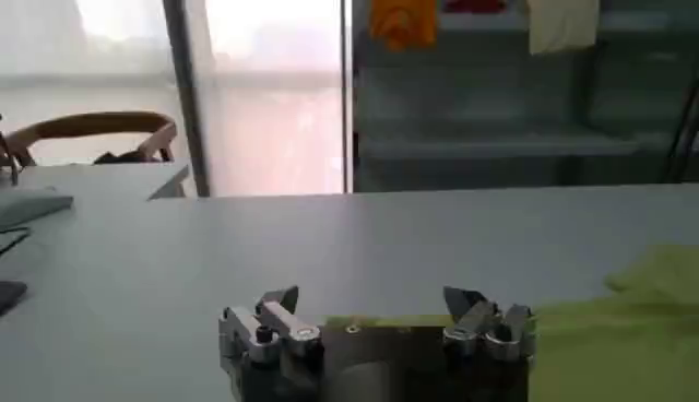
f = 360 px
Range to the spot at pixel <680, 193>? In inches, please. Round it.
Measured from the camera, the spot at pixel <680, 193> is 22 in away.
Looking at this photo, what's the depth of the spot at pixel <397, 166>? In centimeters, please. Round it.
In this image, the depth of the spot at pixel <397, 166> is roughly 146 cm.
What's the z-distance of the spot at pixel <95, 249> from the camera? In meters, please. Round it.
The camera is separated from the spot at pixel <95, 249> by 0.42 m.
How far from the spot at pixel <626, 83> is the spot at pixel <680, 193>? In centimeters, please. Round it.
Between the spot at pixel <680, 193> and the spot at pixel <626, 83>, the distance is 84 cm.
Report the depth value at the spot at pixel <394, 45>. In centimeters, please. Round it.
From the viewpoint of this photo, the spot at pixel <394, 45> is 98 cm away.
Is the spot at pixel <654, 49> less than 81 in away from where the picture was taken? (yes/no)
yes
